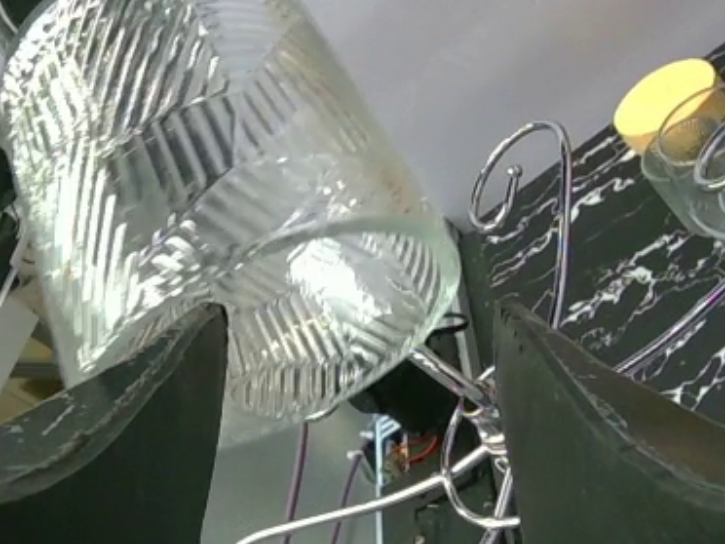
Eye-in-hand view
how much further is point 382,94 than point 357,197 from the cam Answer: Point 382,94 is farther by 29.1 inches.
Find the distance between point 359,443 and point 67,180. Answer: Somewhere around 27.8 inches.
Depth to point 638,145, please. Answer: Around 30.0 inches.
